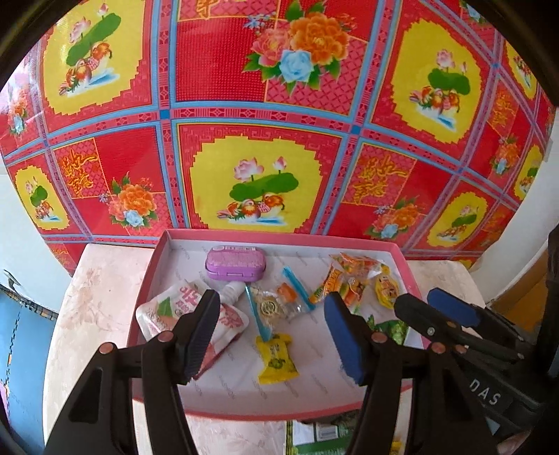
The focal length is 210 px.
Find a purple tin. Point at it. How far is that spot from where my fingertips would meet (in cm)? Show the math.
Where the fingertips would meet: at (270, 294), depth ≈ 13.1 cm
Purple tin: at (226, 263), depth ≈ 19.7 cm
Forward = object depth - fingertip depth = 19.7 - 13.1 = 6.6 cm
Right of the fingertips ≈ -4.1 cm
Down from the fingertips ≈ -1.2 cm
Straight-line distance = sqrt(forward^2 + right^2 + down^2) = sqrt(6.6^2 + (-4.1)^2 + (-1.2)^2) = 7.9 cm
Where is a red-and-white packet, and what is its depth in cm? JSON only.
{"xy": [158, 315], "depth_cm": 14.0}
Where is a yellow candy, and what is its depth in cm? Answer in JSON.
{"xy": [280, 368], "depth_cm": 14.8}
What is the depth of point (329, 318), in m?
0.10
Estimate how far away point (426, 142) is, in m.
0.14
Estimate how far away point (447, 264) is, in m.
0.28
